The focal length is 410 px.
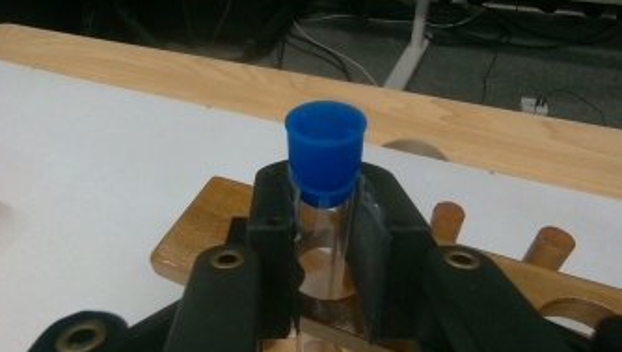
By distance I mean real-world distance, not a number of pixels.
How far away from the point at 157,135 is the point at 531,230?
0.789 ft

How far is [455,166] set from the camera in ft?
0.82

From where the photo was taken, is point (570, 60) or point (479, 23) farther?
point (479, 23)

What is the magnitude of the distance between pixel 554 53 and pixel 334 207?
177.6cm

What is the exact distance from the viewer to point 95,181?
25.1 cm

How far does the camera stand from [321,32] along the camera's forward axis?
5.775 ft

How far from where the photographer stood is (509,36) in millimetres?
1655

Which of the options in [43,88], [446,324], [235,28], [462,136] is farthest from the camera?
[235,28]

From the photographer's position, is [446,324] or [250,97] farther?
[250,97]

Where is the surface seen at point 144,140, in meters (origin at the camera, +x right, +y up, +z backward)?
(-0.119, 0.025, -0.279)

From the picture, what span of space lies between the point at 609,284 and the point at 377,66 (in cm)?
143.1

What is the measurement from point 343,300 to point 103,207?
197mm

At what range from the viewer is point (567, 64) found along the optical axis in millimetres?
1493

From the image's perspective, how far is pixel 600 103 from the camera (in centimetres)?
133.3

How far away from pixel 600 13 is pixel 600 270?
6.228 feet

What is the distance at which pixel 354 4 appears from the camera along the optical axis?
5.150ft

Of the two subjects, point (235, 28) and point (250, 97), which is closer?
point (250, 97)

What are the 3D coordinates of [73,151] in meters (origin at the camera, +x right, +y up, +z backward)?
(-0.168, 0.017, -0.273)

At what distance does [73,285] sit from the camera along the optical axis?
19.7cm

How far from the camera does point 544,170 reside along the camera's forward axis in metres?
0.28

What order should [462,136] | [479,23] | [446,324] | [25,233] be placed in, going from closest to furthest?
[446,324], [25,233], [462,136], [479,23]

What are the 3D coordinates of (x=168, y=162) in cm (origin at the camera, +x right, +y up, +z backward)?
(-9.4, 0.9, -26.1)

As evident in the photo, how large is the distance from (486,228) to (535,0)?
1874 mm
